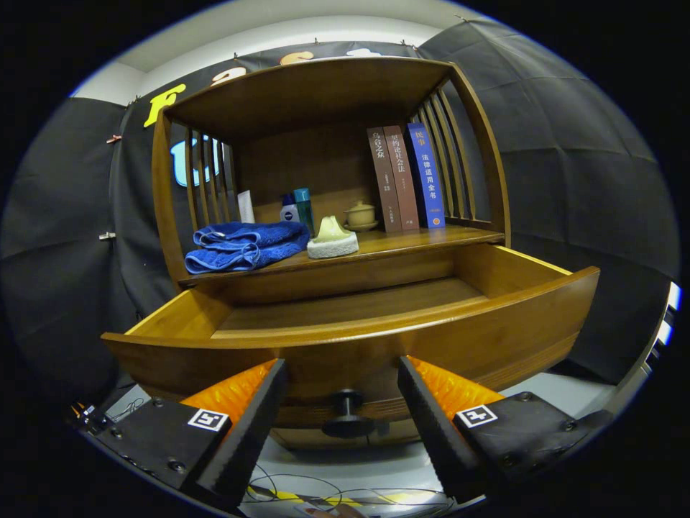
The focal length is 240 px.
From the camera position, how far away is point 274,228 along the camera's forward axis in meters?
0.384

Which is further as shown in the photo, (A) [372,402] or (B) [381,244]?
(B) [381,244]

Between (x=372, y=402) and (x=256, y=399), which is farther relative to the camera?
(x=372, y=402)

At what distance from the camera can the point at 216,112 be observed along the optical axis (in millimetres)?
339

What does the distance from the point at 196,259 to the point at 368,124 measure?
0.599 metres

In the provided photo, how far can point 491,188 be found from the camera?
0.305 meters

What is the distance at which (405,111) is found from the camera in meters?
0.511

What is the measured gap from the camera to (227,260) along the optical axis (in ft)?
1.029

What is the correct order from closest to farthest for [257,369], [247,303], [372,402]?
1. [257,369]
2. [372,402]
3. [247,303]

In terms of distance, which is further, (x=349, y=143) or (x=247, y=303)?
(x=349, y=143)

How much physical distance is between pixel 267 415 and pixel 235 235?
335 millimetres

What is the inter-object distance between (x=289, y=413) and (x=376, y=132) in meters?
0.547

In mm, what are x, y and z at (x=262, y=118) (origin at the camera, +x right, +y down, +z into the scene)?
(-195, -391, 444)

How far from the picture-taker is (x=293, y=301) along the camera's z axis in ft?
1.511

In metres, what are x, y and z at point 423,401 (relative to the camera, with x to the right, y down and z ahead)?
(0.035, 0.071, 0.081)

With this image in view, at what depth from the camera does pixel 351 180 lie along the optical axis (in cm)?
61.7

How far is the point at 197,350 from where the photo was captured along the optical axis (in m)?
0.126

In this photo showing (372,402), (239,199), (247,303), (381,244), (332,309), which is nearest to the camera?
(372,402)

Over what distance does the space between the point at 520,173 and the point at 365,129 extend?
623mm

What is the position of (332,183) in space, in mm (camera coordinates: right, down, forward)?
(-34, -238, 619)

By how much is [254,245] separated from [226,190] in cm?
31.5

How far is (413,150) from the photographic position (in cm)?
42.9

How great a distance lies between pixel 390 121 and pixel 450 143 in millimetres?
271
